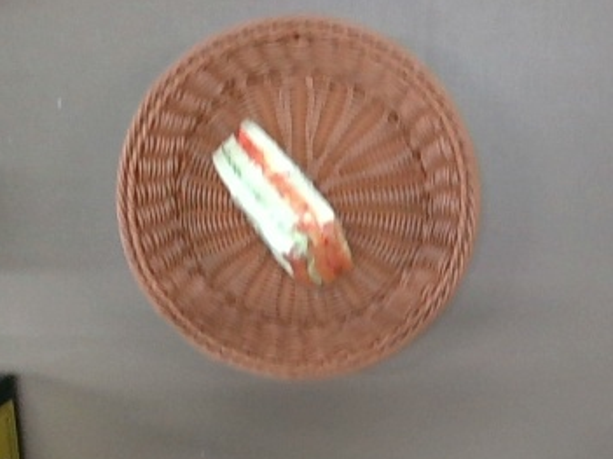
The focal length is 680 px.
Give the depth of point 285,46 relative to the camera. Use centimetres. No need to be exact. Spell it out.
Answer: Fifty-six centimetres.
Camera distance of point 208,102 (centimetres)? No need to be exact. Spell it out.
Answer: Fifty-nine centimetres.
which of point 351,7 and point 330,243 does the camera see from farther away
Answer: Point 351,7.
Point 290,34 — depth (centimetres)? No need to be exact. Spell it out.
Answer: Fifty-five centimetres.
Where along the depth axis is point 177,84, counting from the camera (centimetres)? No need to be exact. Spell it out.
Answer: Fifty-six centimetres.
